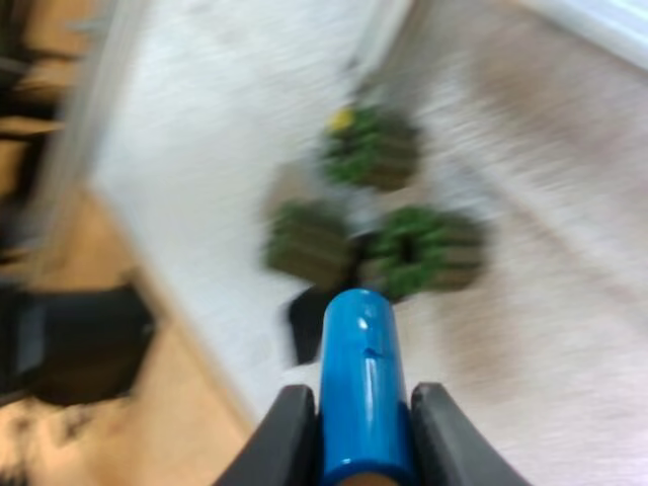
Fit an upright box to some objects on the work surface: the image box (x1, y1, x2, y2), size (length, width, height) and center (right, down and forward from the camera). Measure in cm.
- small green potted plant: [371, 207, 482, 300]; [7.1, 3.9, 3.9]; [4.3, 0.8, 30.4] cm
- small green potted plant: [324, 107, 419, 191]; [3.9, 3.6, 3.9]; [2.8, -4.8, 32.5] cm

